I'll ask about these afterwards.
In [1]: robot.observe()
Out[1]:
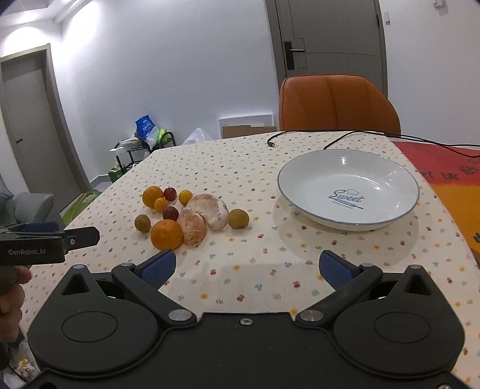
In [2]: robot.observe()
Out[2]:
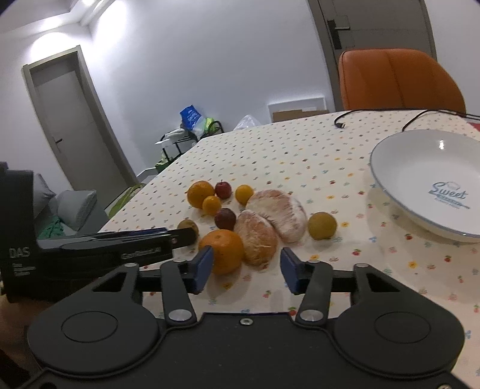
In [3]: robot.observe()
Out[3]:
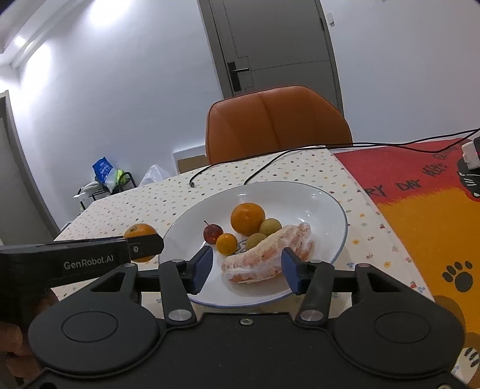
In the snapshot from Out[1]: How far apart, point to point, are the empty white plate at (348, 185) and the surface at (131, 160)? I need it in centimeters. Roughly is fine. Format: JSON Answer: {"result_cm": 236}
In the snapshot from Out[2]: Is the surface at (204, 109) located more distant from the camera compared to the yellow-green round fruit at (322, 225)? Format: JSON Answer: {"result": true}
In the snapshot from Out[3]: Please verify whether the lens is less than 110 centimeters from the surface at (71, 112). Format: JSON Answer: {"result": false}
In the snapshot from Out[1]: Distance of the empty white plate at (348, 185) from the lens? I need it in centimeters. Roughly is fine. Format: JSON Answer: {"result_cm": 33}
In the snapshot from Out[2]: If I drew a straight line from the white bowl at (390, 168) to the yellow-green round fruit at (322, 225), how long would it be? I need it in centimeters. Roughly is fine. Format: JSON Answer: {"result_cm": 12}
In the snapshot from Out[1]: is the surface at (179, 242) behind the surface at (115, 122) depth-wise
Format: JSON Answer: {"result": false}
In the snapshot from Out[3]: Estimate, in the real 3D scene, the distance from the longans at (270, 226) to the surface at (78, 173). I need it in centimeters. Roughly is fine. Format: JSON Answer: {"result_cm": 244}
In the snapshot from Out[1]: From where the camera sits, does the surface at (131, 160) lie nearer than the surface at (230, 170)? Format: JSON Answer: {"result": false}
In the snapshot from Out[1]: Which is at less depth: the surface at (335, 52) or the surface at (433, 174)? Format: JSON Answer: {"result": "surface at (433, 174)"}
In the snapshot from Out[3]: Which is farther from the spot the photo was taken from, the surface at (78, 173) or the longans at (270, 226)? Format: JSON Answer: {"result": "surface at (78, 173)"}
